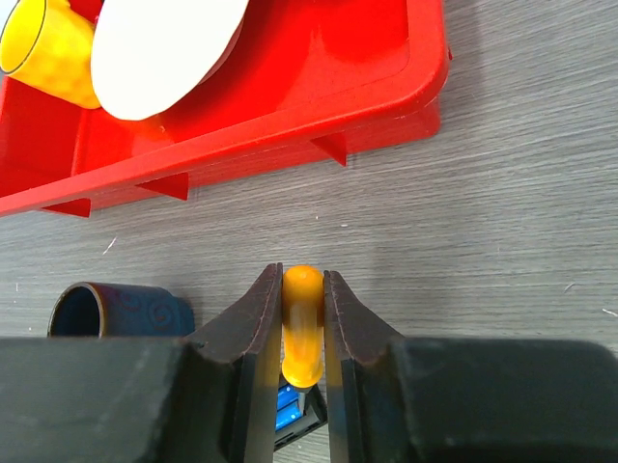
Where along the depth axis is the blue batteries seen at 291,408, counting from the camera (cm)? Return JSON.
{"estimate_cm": 22.5}
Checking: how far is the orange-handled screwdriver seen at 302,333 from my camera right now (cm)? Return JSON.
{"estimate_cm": 14.2}
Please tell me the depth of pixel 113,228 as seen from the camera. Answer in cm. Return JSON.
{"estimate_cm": 37.4}
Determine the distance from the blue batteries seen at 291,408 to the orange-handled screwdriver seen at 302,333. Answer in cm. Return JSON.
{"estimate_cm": 10.8}
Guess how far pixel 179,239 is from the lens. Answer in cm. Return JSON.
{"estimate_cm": 32.1}
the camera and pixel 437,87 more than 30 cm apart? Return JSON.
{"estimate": false}
